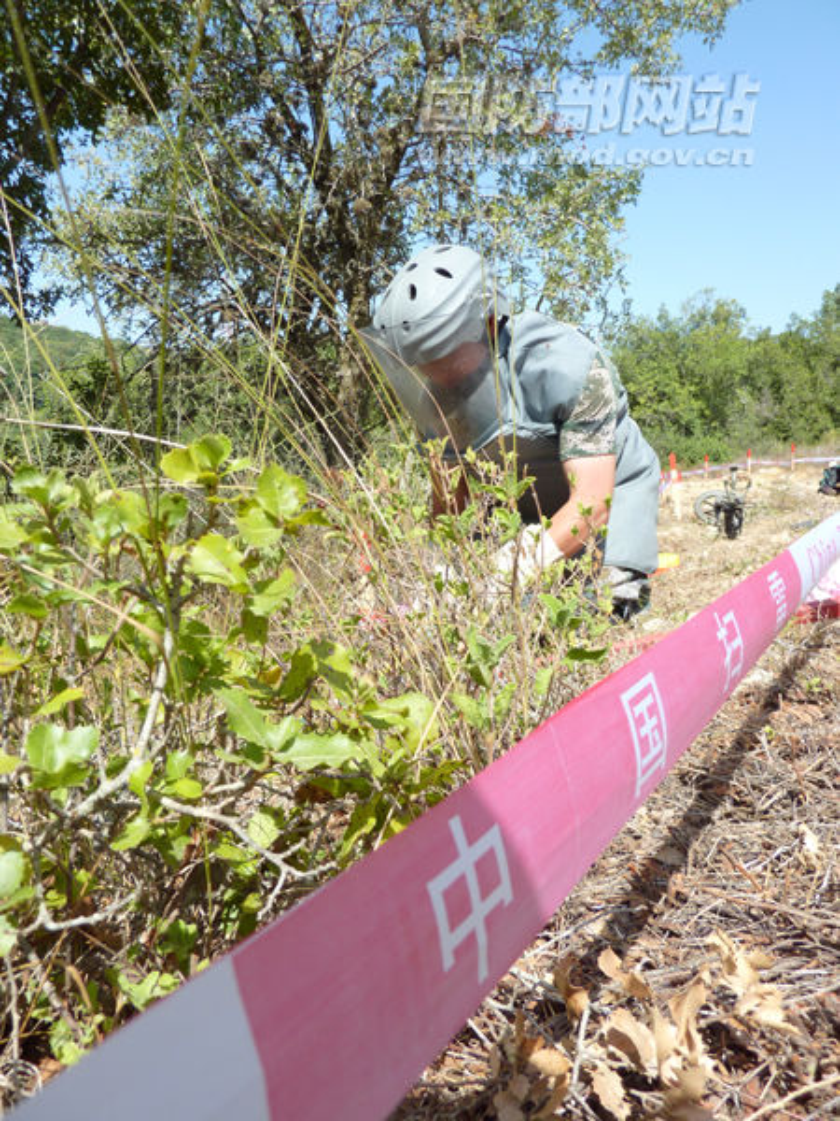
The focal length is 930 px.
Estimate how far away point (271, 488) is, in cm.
86.5
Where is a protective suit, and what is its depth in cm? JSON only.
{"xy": [542, 425], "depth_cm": 203.4}
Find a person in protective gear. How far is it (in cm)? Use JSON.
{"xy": [523, 413], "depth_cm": 204.4}
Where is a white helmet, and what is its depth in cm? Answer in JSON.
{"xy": [435, 335], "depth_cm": 182.1}
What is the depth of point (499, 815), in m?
0.809
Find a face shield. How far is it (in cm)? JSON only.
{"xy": [448, 391], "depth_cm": 198.2}
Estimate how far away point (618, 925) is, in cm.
114.2
